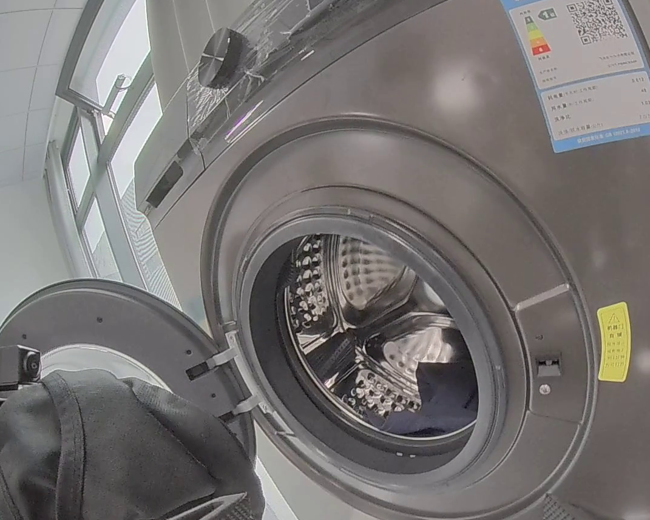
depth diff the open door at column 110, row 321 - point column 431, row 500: 11.1 cm
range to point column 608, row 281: 13.8 cm
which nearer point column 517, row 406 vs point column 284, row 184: point column 517, row 406
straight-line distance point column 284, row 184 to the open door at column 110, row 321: 29.4 cm
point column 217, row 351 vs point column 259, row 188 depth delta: 10.6 cm
